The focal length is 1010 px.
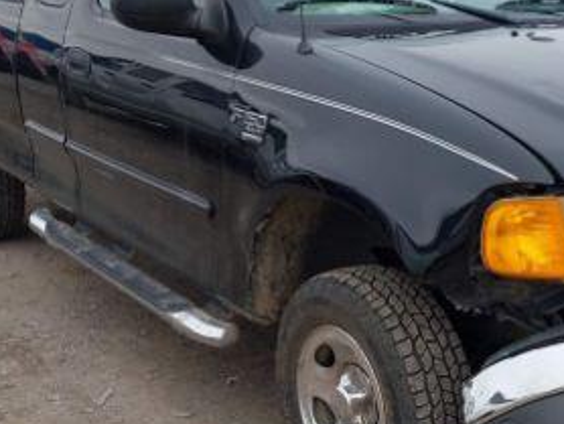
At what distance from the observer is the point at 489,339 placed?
9.18 feet

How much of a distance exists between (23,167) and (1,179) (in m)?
0.70

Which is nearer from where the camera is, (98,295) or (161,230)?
(161,230)

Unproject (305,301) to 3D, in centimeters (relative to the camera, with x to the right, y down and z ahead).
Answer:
(7, 26, 298)

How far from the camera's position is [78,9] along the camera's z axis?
4.21 m

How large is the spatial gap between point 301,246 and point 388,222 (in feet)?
2.43

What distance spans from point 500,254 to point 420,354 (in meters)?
0.39

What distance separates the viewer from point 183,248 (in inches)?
143

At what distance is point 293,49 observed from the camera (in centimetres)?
306

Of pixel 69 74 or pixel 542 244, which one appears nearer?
pixel 542 244

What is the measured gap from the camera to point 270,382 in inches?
161

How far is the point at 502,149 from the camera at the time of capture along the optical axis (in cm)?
240

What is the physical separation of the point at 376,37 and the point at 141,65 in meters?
0.96

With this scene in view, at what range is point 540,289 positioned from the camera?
7.83 ft

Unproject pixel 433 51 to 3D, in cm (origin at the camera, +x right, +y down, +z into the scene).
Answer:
(44, -47, 296)

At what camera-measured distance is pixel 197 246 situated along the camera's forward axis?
3.52 m

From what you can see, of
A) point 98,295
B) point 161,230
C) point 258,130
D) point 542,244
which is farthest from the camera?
point 98,295

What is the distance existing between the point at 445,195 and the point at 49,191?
2.70 m

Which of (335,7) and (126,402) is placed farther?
(126,402)

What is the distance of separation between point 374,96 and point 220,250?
904 mm

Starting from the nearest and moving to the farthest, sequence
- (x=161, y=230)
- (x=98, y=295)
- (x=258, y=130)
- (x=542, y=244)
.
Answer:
(x=542, y=244) < (x=258, y=130) < (x=161, y=230) < (x=98, y=295)

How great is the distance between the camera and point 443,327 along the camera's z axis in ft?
8.76

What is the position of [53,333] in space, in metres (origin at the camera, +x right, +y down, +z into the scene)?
(-1.01, 0.54, 4.62)
